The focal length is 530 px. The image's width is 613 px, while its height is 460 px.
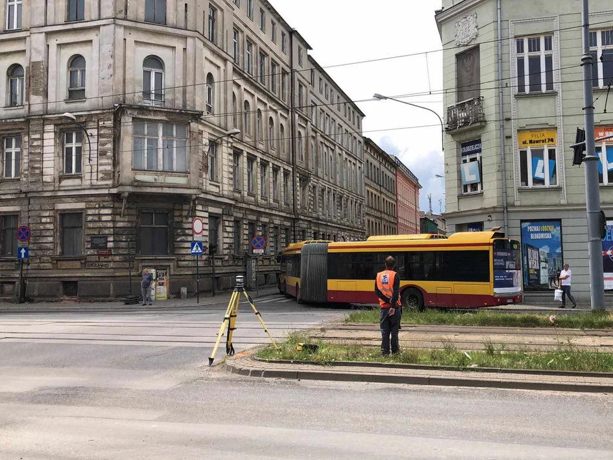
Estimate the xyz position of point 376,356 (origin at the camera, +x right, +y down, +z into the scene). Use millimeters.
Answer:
(1216, 2188, 9155)

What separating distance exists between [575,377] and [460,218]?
17.9 meters

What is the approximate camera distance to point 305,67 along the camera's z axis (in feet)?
164

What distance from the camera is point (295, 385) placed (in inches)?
313

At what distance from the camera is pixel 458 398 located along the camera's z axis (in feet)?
22.7

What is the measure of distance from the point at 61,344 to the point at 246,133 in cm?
2597

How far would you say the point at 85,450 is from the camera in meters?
5.21

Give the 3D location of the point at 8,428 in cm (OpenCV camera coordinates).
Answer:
(-327, 219, 612)

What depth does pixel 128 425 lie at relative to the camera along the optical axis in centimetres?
605

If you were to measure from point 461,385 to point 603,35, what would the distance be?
20750 millimetres

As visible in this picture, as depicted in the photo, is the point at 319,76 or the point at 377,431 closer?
the point at 377,431

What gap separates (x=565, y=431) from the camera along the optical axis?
5.36 metres

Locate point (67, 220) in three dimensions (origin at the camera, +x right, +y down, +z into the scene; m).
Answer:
(-12.32, -0.47, 28.58)

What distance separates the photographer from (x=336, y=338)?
1155cm

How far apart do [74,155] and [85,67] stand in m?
4.61

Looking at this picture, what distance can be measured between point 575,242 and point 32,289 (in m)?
26.2

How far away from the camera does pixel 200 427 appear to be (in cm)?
590

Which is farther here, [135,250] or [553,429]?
[135,250]

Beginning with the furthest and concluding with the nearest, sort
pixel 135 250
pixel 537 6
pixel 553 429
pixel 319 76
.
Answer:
pixel 319 76 → pixel 135 250 → pixel 537 6 → pixel 553 429

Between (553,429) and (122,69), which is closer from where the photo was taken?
(553,429)

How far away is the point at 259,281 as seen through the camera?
38528mm

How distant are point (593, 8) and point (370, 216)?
53598mm

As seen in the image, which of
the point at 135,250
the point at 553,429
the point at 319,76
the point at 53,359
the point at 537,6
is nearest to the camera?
the point at 553,429
